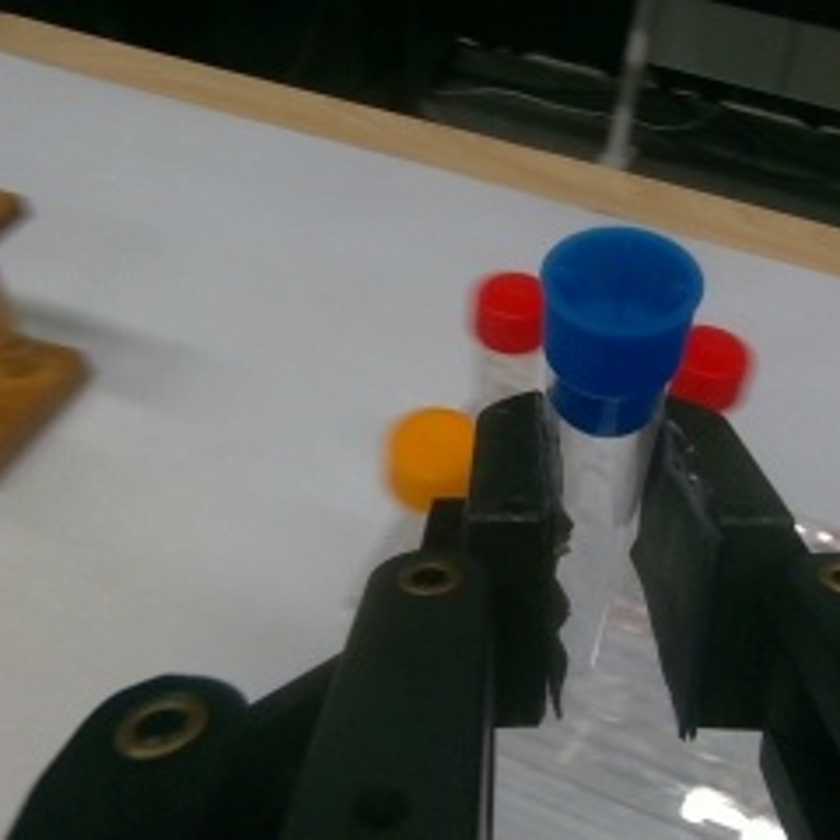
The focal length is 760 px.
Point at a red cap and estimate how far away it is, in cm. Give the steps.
Pixel: (509, 299)
Edge pixels: (507, 274), (507, 351)
Size in pixels = 351 - 274 = 77 px
Physical size ≈ 1.9 cm
Depth = focal length * physical size / size in pixels = 760 * 1.9 / 77 = 18.8 cm
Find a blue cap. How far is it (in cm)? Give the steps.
Pixel: (621, 278)
Edge pixels: (544, 332), (687, 332)
Size in pixels = 687 - 544 = 143 px
Physical size ≈ 1.3 cm
Depth = focal length * physical size / size in pixels = 760 * 1.3 / 143 = 6.9 cm
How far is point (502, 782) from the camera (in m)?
0.224
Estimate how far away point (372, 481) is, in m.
0.298
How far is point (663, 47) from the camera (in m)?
1.636
